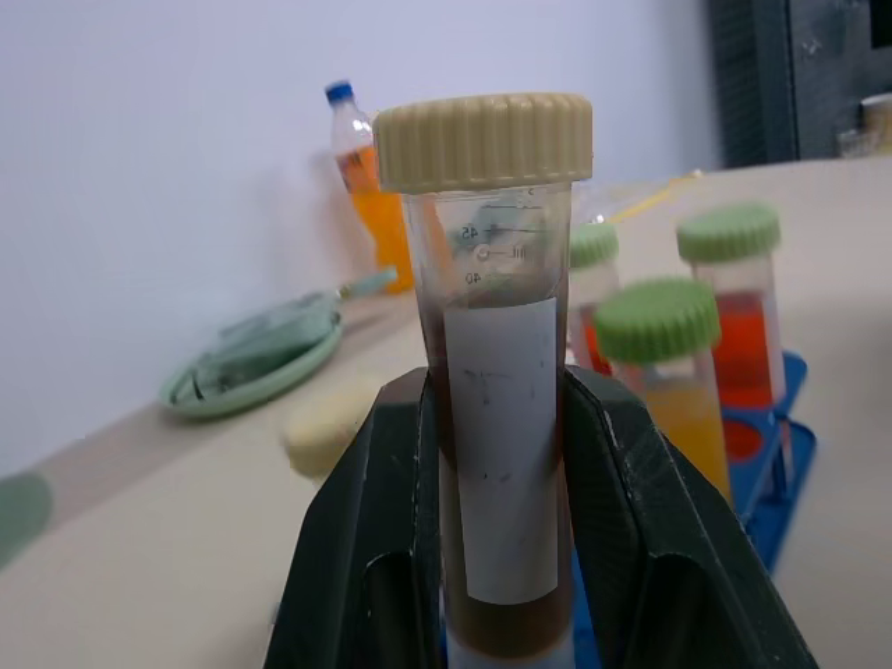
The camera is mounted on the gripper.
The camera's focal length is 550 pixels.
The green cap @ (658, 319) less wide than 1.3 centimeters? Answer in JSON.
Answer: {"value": false}
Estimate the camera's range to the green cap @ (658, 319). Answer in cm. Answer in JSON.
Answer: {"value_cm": 14.4}
